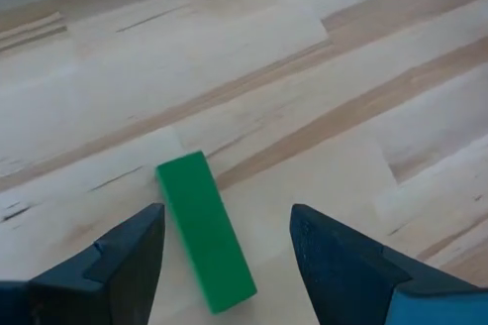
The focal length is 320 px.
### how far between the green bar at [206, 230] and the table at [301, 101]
Roughly 10cm.

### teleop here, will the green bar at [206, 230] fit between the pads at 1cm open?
No.

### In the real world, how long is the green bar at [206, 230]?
Roughly 7cm.

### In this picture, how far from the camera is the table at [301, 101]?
The depth is 19cm.

